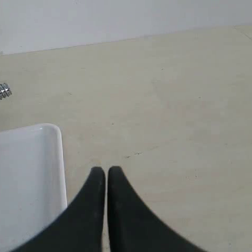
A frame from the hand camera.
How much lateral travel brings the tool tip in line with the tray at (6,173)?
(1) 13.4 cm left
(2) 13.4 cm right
1

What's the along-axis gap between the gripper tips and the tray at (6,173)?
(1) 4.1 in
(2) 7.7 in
2

